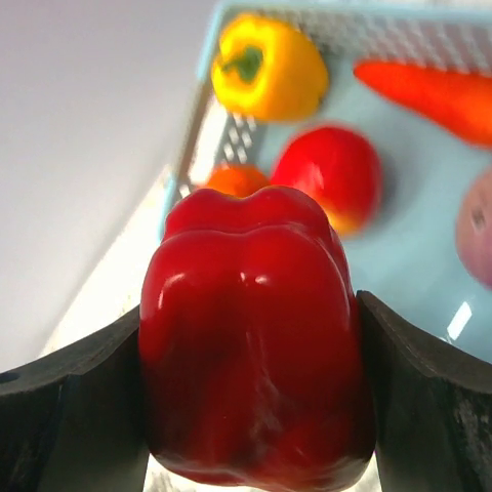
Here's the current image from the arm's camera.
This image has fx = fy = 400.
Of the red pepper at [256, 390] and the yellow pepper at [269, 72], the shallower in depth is the red pepper.
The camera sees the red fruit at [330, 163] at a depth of twenty-six centimetres.
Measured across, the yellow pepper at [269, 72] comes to nine centimetres.
